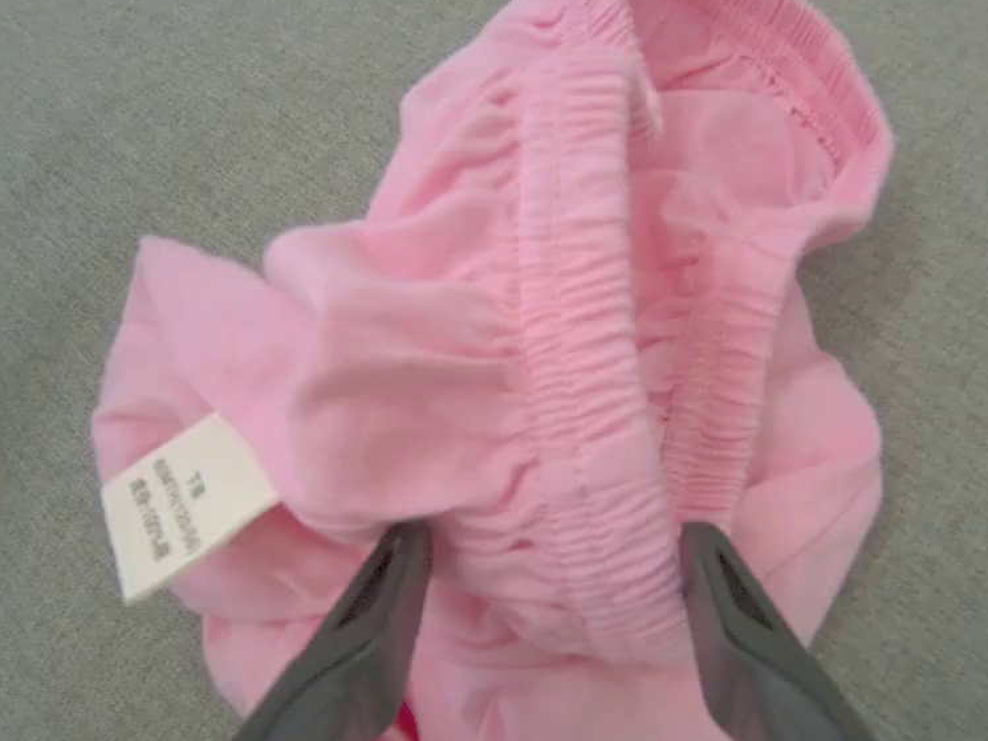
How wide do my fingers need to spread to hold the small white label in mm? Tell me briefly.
Looks like 27 mm.

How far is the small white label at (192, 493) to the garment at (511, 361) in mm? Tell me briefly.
59 mm or so.

